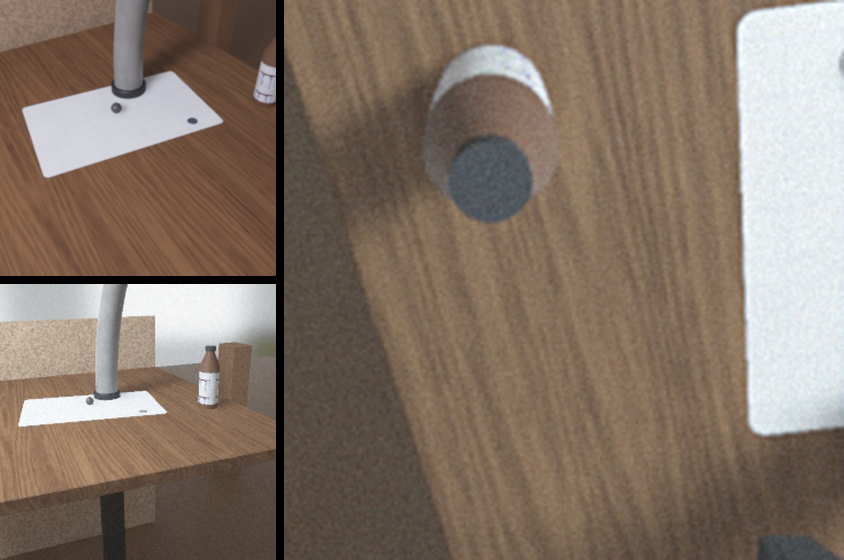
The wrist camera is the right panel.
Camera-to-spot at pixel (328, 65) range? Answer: Roughly 47.5 centimeters
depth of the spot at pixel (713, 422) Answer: Roughly 57.2 centimeters
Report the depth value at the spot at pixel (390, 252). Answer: Roughly 51.6 centimeters
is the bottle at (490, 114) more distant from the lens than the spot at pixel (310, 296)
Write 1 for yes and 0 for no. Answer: 0
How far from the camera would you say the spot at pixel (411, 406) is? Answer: Roughly 55.3 centimeters
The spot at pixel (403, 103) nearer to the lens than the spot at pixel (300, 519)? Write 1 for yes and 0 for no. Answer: 1
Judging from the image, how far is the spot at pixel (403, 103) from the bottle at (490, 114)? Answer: Roughly 15.8 centimeters
